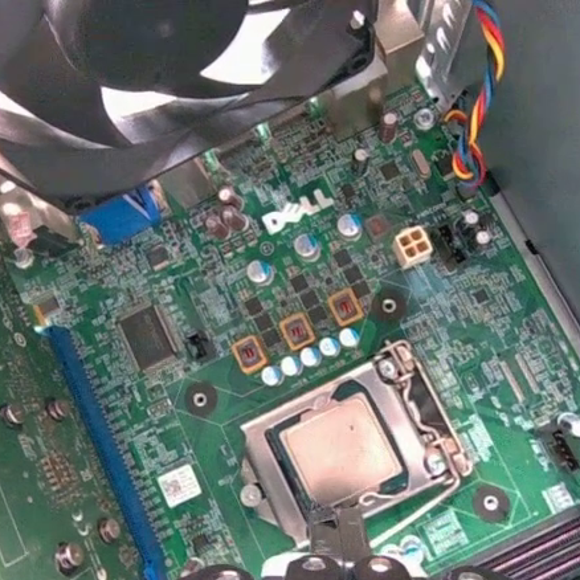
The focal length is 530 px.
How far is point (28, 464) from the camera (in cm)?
14.1
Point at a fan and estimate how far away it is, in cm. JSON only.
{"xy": [48, 56], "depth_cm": 10.2}
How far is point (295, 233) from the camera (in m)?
0.19
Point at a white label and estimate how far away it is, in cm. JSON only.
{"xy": [178, 483], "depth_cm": 18.6}
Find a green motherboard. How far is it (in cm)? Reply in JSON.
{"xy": [160, 307], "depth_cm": 19.4}
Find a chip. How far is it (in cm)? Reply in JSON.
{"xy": [142, 327], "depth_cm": 19.2}
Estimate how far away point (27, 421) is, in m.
0.15
